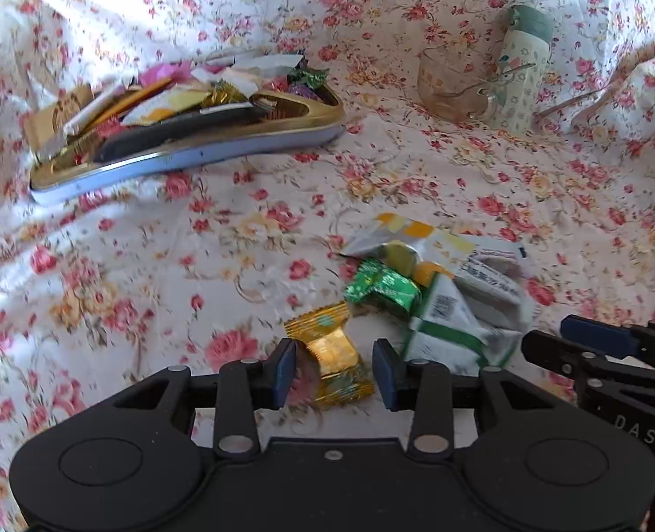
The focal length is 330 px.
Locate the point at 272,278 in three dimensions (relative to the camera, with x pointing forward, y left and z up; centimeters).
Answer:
(19.7, 3.3, -0.8)

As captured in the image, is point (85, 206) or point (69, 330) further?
point (85, 206)

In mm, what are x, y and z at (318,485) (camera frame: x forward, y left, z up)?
(49, 2, -39)

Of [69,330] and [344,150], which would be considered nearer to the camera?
[69,330]

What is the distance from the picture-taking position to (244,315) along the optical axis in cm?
18.0

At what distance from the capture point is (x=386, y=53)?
38.7 centimetres

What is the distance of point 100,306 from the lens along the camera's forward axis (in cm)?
17.0

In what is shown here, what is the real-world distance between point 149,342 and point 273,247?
0.321 feet

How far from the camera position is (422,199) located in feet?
0.843

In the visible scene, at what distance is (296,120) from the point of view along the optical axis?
247 millimetres

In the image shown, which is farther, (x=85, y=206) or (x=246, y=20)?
(x=246, y=20)

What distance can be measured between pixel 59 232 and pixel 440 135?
1.227ft

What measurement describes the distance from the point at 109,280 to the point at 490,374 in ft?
0.700

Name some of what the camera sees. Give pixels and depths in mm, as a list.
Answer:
- gold-wrapped candy [331, 353]: 151 mm
- gold-rimmed tin tray [190, 157]: 236 mm
- green-foil candy [383, 287]: 180 mm

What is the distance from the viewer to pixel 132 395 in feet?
0.239

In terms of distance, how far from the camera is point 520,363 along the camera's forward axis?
0.174 meters

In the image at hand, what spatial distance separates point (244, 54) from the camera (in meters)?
0.306

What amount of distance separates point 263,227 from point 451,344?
5.62 inches
